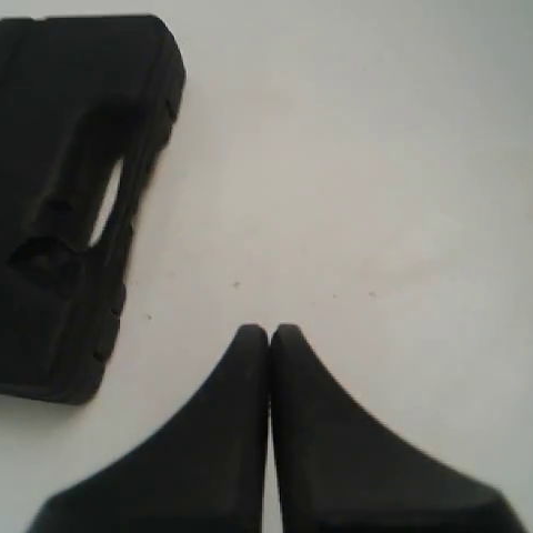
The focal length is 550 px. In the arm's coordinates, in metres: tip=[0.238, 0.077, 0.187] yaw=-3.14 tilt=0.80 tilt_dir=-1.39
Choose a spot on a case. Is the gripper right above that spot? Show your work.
Case: pixel (12, 200)
Spot straight below the gripper: (318, 458)
Offset right in the image: about -0.183 m
Offset up in the image: about 0.146 m
Image right, in the arm's axes = (cos(yaw), sin(yaw)) = (cos(-3.14), sin(-3.14)) = (-1.000, -0.002)
Image up, in the arm's axes = (-sin(yaw), cos(yaw)) = (0.002, -1.000)
Move = offset right * image right + offset up * image up = -0.183 * (-1.000, -0.002) + 0.146 * (0.002, -1.000) = (0.183, -0.146) m
New position = tip + move = (0.238, 0.077) + (0.183, -0.146) = (0.421, -0.069) m
Length of the move = sqrt(0.183^2 + (-0.146)^2) = 0.234 m
Lined up (within 0.02 m)? 0.234 >= 0.02, so no
